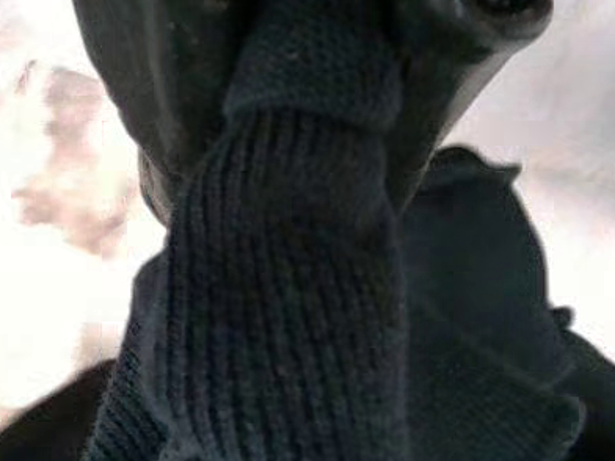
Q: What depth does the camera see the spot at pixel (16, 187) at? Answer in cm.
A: about 107.7 centimetres
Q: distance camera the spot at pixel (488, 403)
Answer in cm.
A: about 11.2 centimetres
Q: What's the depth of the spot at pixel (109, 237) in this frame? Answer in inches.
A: about 40.7 inches
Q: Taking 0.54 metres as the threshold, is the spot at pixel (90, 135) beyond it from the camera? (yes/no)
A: yes
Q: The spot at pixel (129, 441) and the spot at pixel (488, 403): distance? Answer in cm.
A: about 6.8 centimetres
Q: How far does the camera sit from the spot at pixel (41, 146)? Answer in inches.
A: about 40.7 inches
